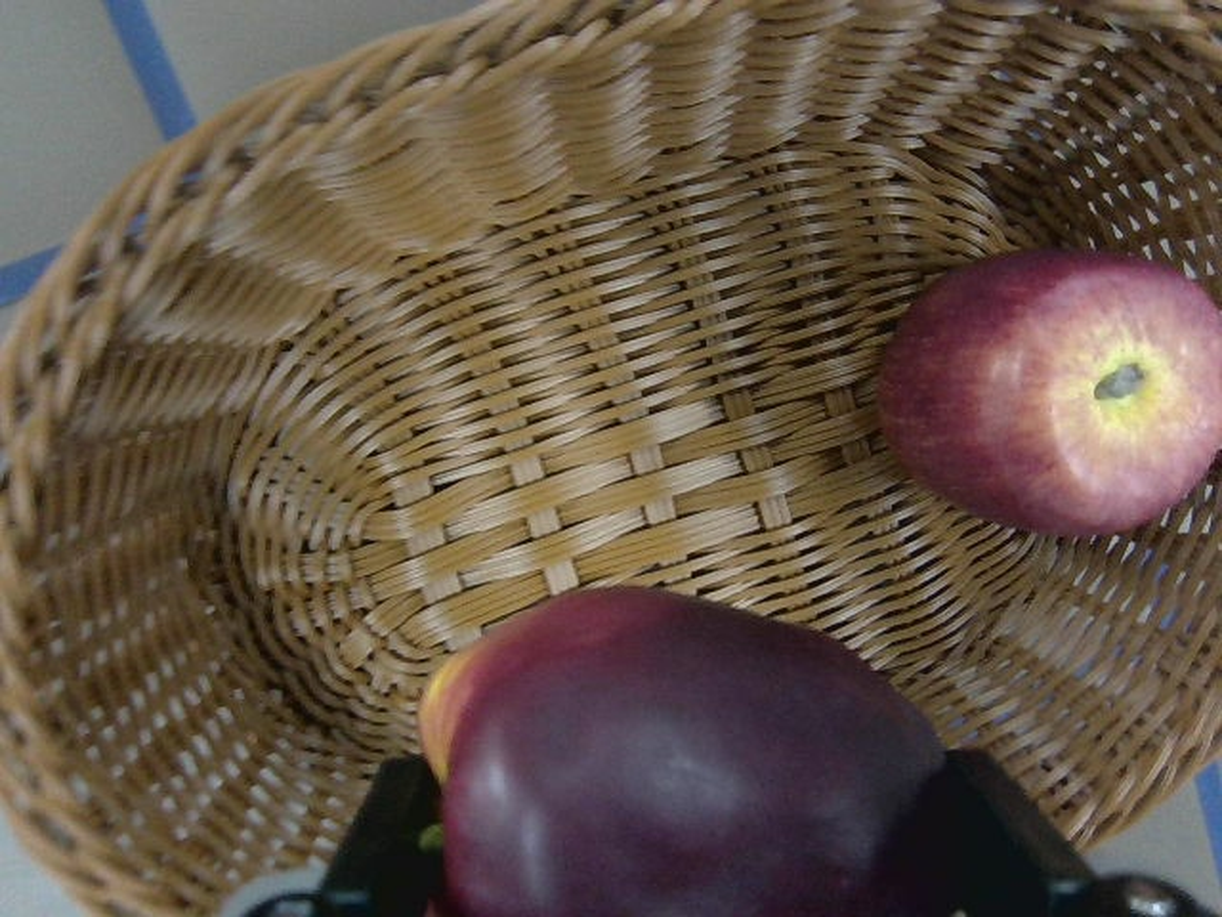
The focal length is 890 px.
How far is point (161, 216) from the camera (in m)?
0.18
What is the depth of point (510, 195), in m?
0.24
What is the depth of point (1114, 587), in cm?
28.1
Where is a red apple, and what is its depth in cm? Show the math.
Position in the image: (1051, 381)
Endpoints: (1050, 251), (1050, 533)
Size in pixels = 533 - 251 = 282 px
Physical size ≈ 7.4 cm
Distance from the camera = focal length · physical size / size in pixels = 890 · 7.4 / 282 = 23.4 cm
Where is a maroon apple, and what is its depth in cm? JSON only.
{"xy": [642, 749], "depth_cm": 13.9}
